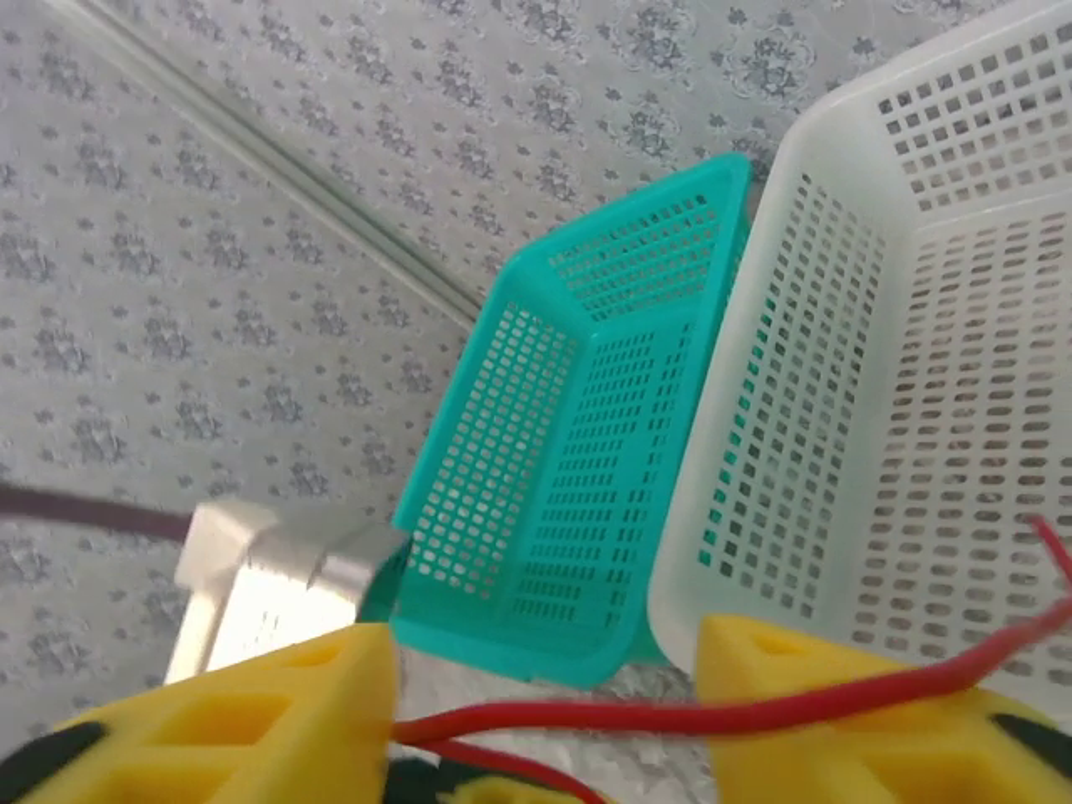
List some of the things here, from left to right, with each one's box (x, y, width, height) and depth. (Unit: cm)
white metal device: [166, 499, 241, 184]; 11.7 cm
teal plastic basket: [390, 154, 360, 533]; 55.5 cm
white plastic basket: [648, 0, 424, 672]; 36.8 cm

